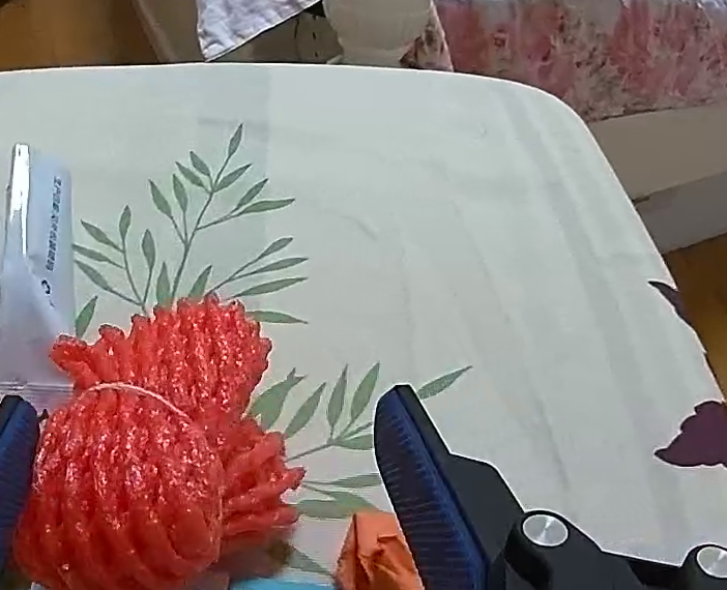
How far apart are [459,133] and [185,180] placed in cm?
12.9

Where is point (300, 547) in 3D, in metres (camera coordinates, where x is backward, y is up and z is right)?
(-0.151, -0.063, -0.013)

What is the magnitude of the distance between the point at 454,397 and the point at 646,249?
0.126 m

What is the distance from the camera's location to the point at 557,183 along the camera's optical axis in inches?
10.81

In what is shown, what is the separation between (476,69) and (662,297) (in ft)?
1.430

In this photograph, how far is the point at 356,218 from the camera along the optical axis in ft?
0.783

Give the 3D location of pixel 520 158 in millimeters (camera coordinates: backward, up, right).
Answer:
(-284, 60, 74)

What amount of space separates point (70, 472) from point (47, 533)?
1.3cm

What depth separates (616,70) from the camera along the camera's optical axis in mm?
712

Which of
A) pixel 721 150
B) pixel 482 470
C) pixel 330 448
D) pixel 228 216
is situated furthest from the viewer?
pixel 721 150

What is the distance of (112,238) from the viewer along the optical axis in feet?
0.702

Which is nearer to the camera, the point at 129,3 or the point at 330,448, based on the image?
the point at 330,448

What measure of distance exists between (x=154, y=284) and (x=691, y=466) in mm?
190

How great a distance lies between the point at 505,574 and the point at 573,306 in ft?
0.525

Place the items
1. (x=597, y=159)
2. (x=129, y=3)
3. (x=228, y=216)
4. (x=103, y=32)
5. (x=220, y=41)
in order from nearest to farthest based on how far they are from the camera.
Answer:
(x=228, y=216) → (x=597, y=159) → (x=220, y=41) → (x=103, y=32) → (x=129, y=3)

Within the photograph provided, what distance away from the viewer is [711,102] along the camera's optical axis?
0.866 m

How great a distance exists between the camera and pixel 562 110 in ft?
1.067

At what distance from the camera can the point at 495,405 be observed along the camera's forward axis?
0.191 metres

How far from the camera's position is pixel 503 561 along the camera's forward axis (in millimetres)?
80

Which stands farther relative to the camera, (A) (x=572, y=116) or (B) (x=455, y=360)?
(A) (x=572, y=116)

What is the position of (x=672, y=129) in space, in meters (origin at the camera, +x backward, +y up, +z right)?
(-0.865, 0.232, 0.482)

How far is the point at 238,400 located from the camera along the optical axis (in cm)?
13.4

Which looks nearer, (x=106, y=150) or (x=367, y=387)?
(x=367, y=387)
